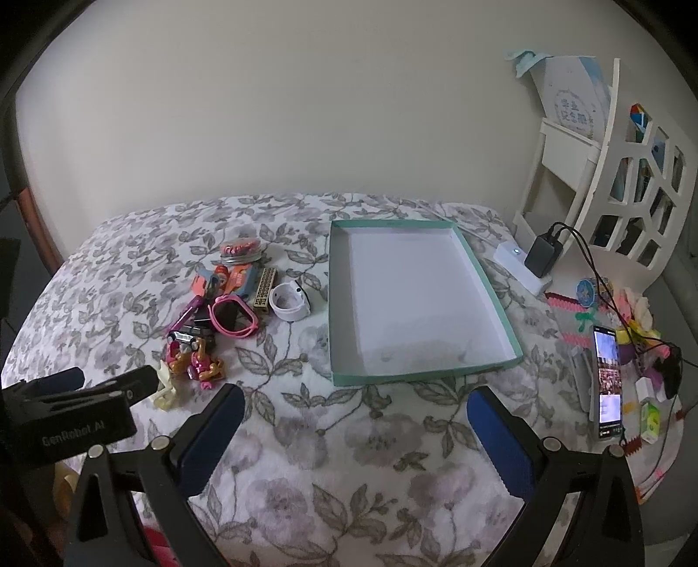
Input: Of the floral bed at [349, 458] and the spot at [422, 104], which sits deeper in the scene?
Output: The spot at [422, 104] is further.
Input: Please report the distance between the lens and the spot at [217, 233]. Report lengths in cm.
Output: I'd say 46.5 cm.
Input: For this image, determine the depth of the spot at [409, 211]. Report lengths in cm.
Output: That's 53.4 cm.
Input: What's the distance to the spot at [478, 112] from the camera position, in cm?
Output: 42.1 cm, roughly.
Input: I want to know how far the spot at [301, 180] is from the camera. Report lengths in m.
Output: Roughly 0.576 m.
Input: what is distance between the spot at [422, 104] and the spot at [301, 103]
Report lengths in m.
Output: About 0.256 m, straight-line.
